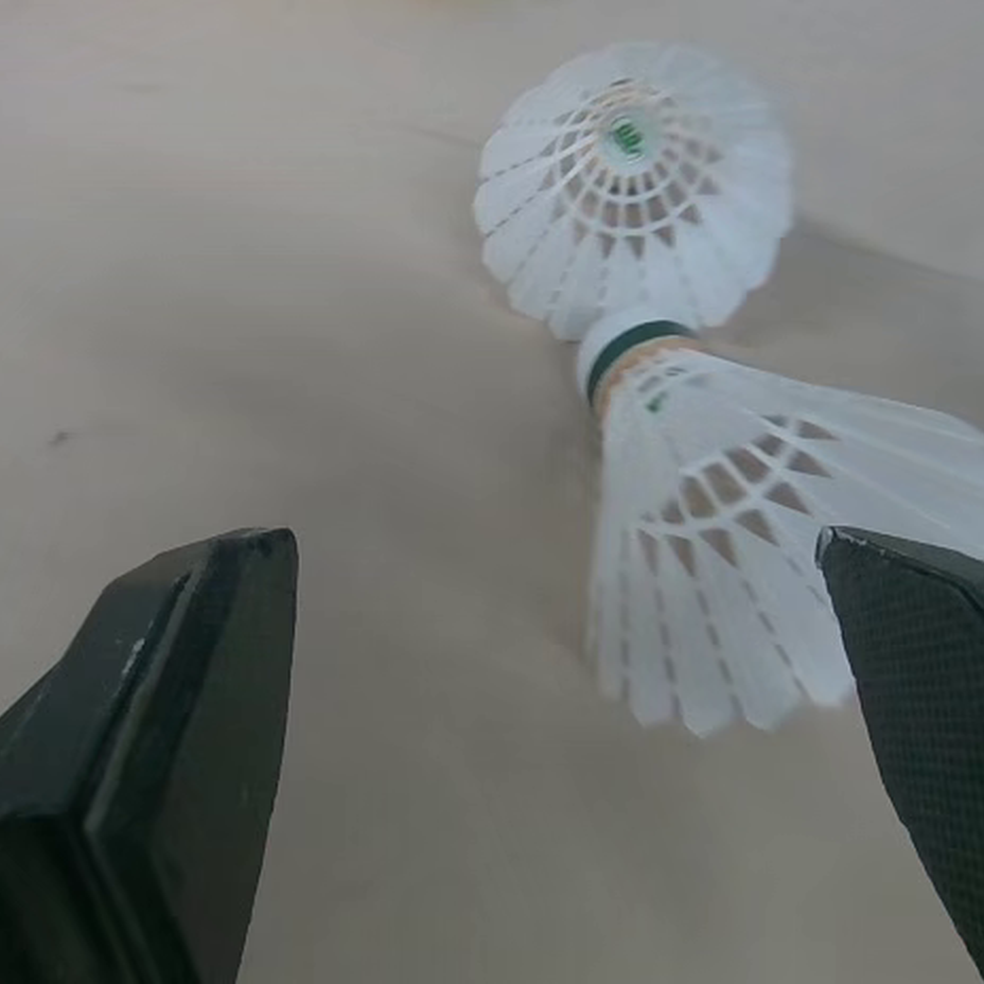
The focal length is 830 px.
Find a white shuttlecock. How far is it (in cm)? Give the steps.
Pixel: (637, 172)
Opposite edges: (476, 203), (789, 173)
Apparent size = √((789 - 476)² + (203 - 173)²) = 314 px
True size ≈ 7.0 cm
Distance from the camera = focal length × true size / apparent size = 830 × 7.0 / 314 = 18.5 cm
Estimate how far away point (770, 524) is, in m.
0.135
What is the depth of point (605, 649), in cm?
14.1
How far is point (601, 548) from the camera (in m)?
0.148
